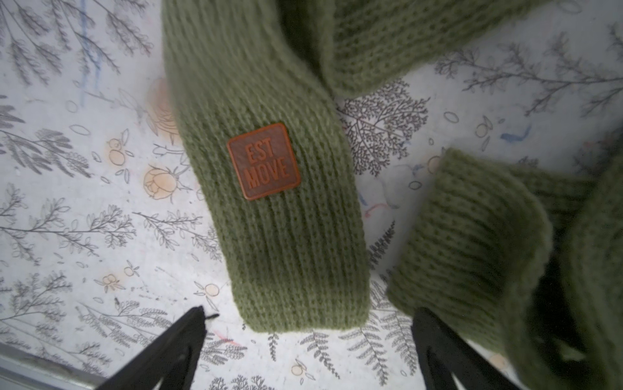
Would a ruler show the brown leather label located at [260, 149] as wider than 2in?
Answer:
No
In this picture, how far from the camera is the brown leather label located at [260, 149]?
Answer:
Somewhere near 4.0in.
